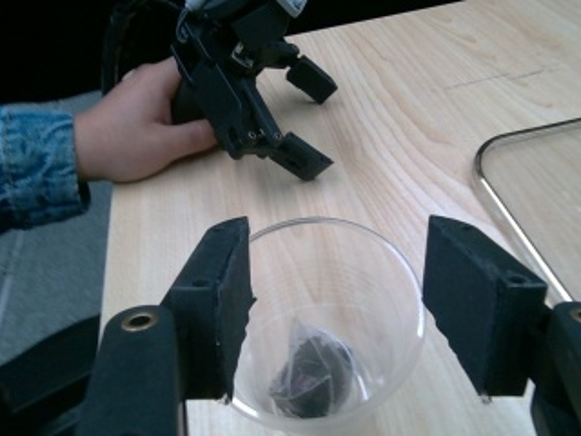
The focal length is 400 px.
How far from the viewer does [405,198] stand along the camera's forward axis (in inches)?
10.47

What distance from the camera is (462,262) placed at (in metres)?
0.083

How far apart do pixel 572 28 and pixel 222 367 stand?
1.578ft

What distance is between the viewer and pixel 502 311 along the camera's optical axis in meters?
0.071

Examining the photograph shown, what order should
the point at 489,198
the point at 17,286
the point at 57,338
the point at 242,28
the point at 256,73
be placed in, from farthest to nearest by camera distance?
1. the point at 17,286
2. the point at 57,338
3. the point at 256,73
4. the point at 489,198
5. the point at 242,28

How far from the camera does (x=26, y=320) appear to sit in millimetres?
1032

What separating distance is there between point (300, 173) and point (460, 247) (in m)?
0.195

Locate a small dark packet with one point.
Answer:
(316, 373)

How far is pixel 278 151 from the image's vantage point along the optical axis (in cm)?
25.6

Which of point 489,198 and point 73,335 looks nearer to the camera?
point 489,198

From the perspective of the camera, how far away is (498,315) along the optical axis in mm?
71

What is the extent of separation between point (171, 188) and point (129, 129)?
4.9 cm

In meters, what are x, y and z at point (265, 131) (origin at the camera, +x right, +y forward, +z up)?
(-0.015, 0.246, 0.054)

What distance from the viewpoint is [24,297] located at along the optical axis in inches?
42.56

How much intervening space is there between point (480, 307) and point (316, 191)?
0.679ft

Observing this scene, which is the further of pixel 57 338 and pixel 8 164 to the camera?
pixel 57 338

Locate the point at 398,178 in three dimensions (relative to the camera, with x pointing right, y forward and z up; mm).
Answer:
(77, 279, 28)

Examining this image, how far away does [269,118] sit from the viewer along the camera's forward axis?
250 mm

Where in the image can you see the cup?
(333, 300)
